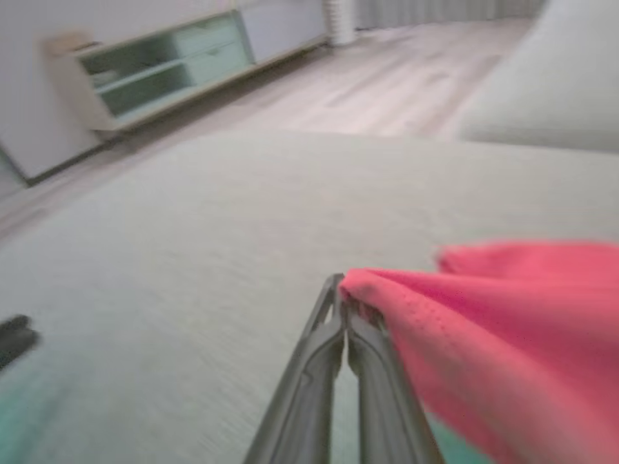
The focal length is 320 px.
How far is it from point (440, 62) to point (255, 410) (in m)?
2.350

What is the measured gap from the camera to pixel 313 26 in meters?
2.686

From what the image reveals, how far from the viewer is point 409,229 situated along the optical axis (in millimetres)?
221

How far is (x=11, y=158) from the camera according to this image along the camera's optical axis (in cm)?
173.9

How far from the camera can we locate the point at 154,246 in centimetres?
30.0

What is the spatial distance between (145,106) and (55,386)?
78.33 inches

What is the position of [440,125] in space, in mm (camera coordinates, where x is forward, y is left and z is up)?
(1272, -528, 430)

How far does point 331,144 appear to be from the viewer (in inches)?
15.70

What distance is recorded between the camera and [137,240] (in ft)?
1.041

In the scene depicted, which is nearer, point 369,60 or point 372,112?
point 372,112

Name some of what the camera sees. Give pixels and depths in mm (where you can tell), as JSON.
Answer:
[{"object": "low cabinet", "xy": [175, 64], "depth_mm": 1950}, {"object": "red fabric", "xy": [542, 335]}]

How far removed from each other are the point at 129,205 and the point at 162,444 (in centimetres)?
30.3

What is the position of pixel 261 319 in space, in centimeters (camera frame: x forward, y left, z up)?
(19.6, 2.9, -5.4)

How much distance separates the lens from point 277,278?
0.219 meters

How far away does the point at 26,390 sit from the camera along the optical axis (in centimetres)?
22.0

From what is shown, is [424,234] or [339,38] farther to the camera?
[339,38]

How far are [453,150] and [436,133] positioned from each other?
1019 millimetres

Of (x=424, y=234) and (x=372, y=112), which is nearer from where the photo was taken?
(x=424, y=234)
